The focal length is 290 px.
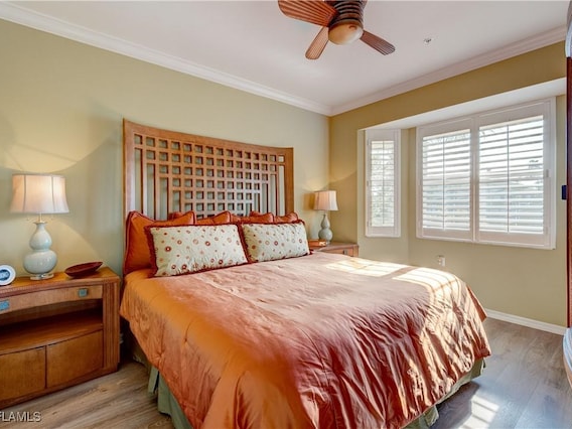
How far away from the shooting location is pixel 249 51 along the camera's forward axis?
2700 millimetres

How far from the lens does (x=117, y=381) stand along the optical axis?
82.1 inches

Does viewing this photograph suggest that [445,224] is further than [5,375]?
Yes

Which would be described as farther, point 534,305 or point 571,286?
point 534,305

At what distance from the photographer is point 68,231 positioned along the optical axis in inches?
93.7

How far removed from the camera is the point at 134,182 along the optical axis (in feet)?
8.60

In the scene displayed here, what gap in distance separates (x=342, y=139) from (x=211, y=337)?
3.56 meters

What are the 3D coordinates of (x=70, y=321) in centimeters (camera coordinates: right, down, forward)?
(-160, 80, 219)

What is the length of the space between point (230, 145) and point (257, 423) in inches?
109

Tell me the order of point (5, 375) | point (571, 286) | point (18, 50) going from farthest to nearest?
point (18, 50), point (5, 375), point (571, 286)

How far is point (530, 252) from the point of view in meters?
2.89

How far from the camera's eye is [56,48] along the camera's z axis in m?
2.33

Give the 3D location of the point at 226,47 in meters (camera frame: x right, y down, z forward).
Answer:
(-0.55, -1.53, 2.64)

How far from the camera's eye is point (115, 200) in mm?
2587

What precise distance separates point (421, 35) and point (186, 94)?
2265 mm

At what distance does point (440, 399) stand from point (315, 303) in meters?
0.83

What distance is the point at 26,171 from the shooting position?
2223 millimetres

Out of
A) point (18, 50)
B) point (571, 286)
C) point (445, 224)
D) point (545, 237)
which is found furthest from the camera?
point (445, 224)

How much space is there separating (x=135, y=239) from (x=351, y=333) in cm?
199

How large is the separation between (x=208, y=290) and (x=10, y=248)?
5.37 feet

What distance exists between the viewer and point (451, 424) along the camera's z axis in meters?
1.60

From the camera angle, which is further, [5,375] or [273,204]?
[273,204]

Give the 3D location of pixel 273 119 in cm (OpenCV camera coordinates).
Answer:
(-16, -122, 368)
